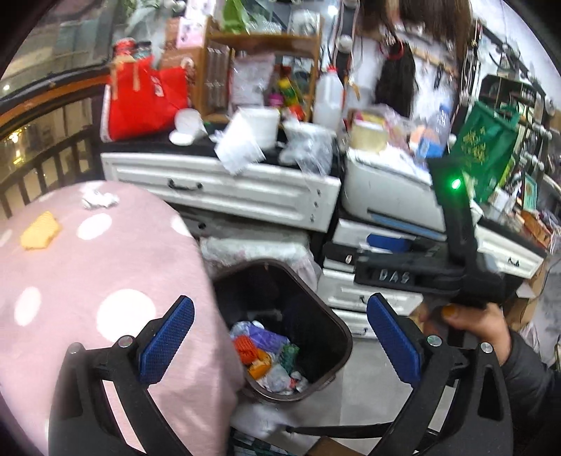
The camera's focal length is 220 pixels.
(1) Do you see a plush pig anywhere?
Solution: No
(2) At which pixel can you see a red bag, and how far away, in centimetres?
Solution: (147, 102), 44 centimetres
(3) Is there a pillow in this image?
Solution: No
